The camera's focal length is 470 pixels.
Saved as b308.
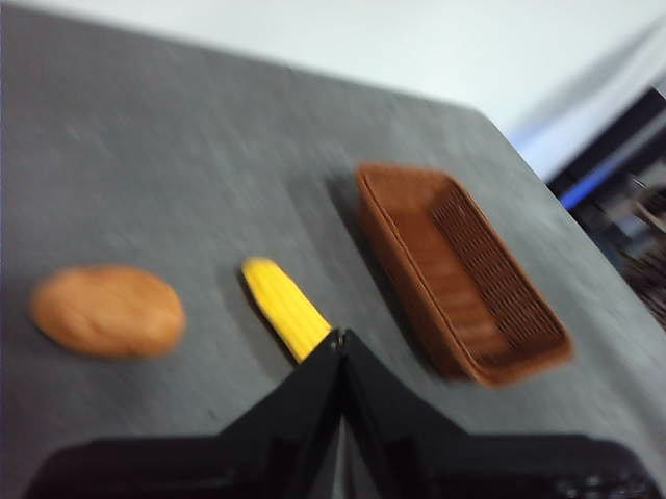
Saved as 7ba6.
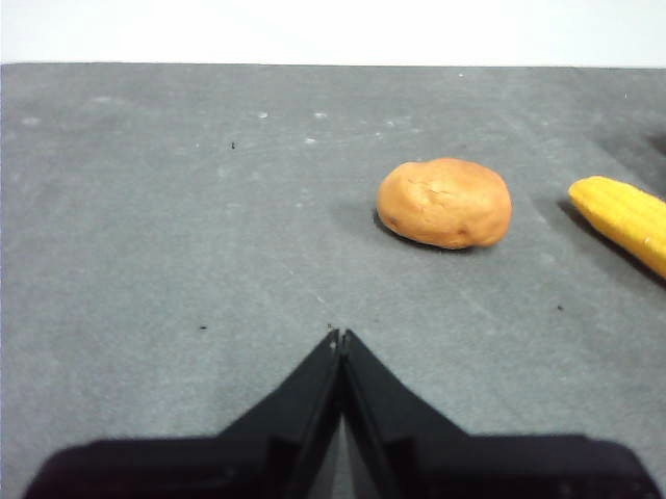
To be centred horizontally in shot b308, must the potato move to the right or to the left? right
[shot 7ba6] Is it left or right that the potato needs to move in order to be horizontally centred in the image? left
